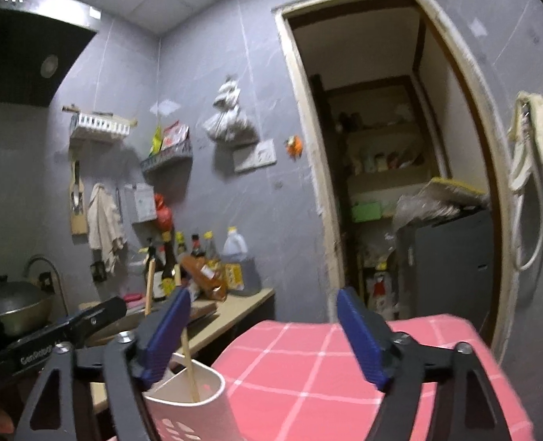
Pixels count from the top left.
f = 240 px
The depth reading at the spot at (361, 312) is 9.7 centimeters.
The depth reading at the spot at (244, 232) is 92.5 centimeters.
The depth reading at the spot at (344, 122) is 197.0 centimeters.
